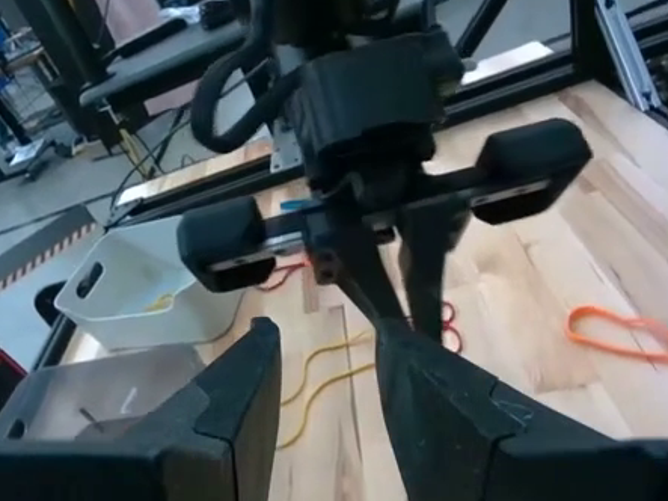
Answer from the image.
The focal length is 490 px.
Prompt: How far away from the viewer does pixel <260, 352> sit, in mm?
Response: I'd say 85mm.

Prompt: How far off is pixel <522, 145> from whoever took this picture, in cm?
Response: Roughly 22.0cm from the viewpoint.

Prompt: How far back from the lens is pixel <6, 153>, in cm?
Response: It's about 450.3cm away.

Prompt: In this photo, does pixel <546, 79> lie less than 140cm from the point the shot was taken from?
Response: yes

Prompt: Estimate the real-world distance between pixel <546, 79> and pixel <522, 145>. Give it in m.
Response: Best guess: 0.521m.

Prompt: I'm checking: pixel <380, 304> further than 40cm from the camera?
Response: no

